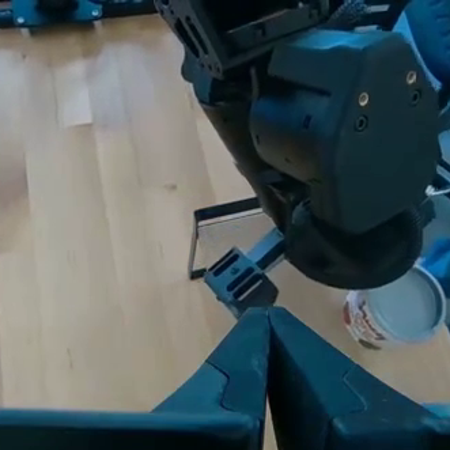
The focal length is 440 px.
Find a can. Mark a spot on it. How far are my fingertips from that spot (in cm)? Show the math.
Where the fingertips would meet: pixel (263, 326), depth ≈ 11.0 cm
Can: pixel (396, 312), depth ≈ 34.6 cm
Ahead = object depth - fingertip depth = 34.6 - 11.0 = 23.6 cm
Right of the fingertips ≈ 12.7 cm
Down from the fingertips ≈ 3.0 cm
Total distance = sqrt(ahead^2 + right^2 + down^2) = sqrt(23.6^2 + 12.7^2 + 3.0^2) = 27.0 cm
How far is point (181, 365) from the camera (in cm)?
50.8
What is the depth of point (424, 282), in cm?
35.5
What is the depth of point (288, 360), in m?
0.08
